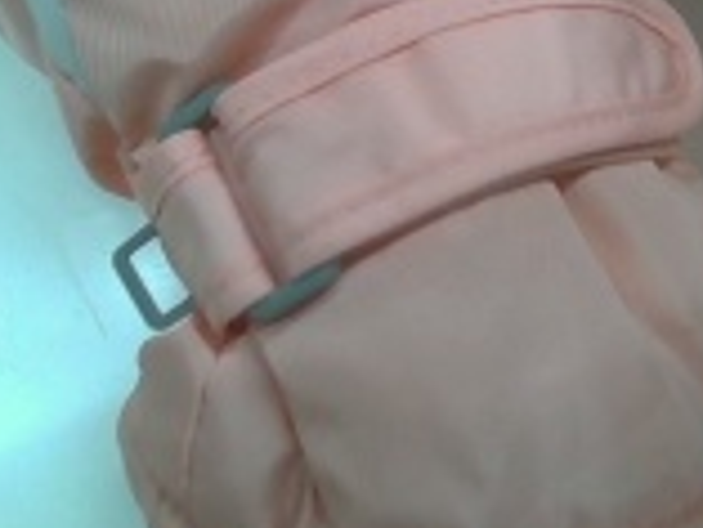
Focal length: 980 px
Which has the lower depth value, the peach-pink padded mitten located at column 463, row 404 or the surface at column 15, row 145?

The peach-pink padded mitten located at column 463, row 404.

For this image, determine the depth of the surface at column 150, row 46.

0.110 m.

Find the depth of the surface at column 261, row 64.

0.108 m.

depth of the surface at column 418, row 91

0.106 m.

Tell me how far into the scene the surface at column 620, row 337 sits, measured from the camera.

0.107 m.

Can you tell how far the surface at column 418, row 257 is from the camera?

0.105 m.

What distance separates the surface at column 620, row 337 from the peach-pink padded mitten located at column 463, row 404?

0.020 m.

